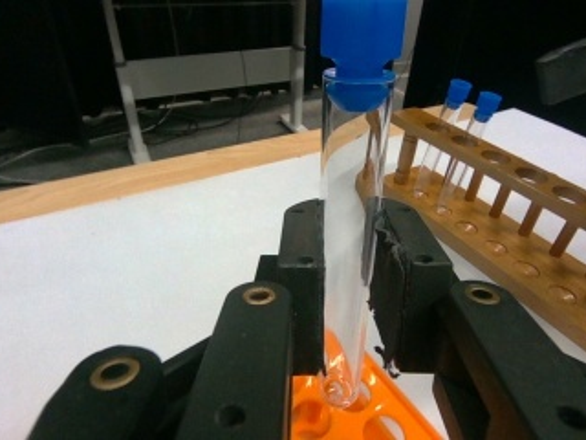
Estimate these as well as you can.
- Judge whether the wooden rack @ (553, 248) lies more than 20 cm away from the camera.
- Yes.
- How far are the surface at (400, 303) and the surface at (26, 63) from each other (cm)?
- 175.3 cm.
